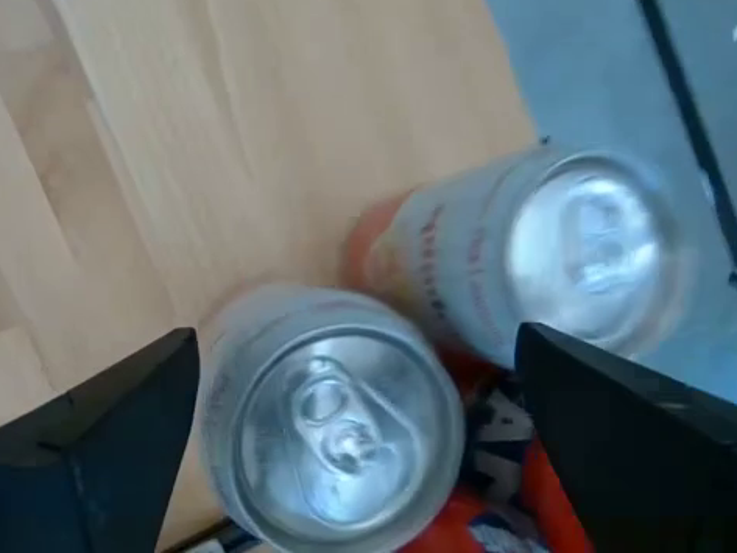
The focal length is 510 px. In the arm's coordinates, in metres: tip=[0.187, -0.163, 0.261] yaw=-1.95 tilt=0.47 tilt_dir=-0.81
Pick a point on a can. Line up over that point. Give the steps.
Can: at (536, 240)
Spot straight below the gripper: (245, 319)
Offset right in the image ≈ 0.047 m
Offset up in the image ≈ 0.026 m
Image right, in the arm's axes = (cos(yaw), sin(yaw)) = (cos(-1.95), sin(-1.95)) = (-0.370, -0.929)
Image up, in the arm's axes = (-sin(yaw), cos(yaw)) = (0.929, -0.370)
Move = offset right × image right + offset up × image up = 0.047 × (-0.370, -0.929) + 0.026 × (0.929, -0.370) = (0.007, -0.053) m
New position = tip + move = (0.187, -0.163) + (0.007, -0.053) = (0.194, -0.216) m
Distance to move = √(0.007² + (-0.053)²) = 0.053 m
Lined up to begin with (within 0.02 m)? 0.053 ≥ 0.02, so no
